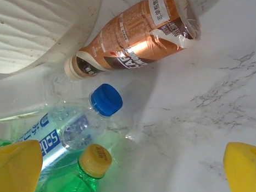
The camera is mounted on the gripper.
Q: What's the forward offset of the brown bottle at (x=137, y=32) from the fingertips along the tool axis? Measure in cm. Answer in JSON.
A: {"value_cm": 11.8}
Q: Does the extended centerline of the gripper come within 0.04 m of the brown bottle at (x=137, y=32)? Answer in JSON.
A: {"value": true}
